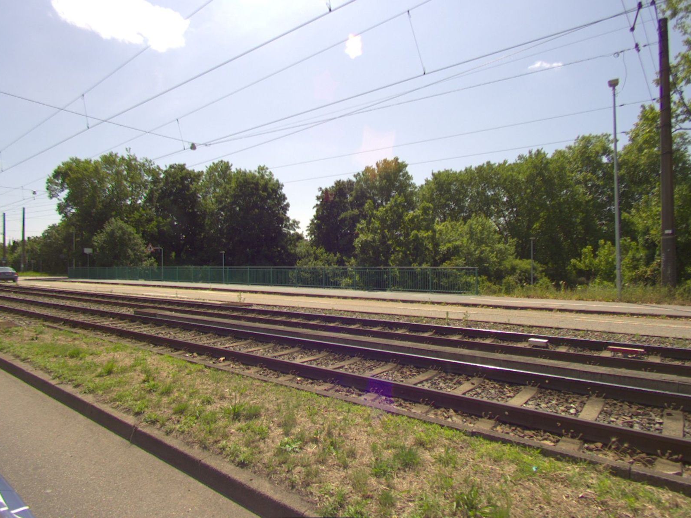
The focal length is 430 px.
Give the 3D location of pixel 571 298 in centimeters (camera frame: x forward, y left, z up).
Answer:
(1859, -948, -160)

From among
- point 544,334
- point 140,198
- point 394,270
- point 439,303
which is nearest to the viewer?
point 544,334

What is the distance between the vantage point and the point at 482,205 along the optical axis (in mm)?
67186

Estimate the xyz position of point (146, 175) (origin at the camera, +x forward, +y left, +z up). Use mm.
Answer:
(60412, 28549, 11703)

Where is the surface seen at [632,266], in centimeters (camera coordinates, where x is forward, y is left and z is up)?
(2042, -1313, -36)

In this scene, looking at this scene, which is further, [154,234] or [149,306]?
[154,234]

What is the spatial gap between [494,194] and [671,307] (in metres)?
52.0

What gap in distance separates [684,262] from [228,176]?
58076 millimetres

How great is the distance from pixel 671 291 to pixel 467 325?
1188 centimetres

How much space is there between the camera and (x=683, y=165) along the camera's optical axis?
7344 centimetres

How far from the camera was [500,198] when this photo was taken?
64238 mm

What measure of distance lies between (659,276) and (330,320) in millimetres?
15827

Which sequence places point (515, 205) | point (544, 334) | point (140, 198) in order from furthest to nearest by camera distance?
point (515, 205) > point (140, 198) > point (544, 334)

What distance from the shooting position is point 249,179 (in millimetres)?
57341

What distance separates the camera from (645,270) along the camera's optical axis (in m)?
18.9

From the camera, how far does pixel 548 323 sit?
11080 mm

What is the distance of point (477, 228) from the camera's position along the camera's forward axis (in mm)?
46619

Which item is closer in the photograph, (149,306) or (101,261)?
(149,306)

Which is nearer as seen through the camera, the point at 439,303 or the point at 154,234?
the point at 439,303

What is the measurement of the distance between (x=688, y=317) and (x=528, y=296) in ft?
21.1

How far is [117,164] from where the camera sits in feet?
190

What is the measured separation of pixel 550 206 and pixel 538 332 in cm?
6402

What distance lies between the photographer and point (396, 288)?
25.2 meters
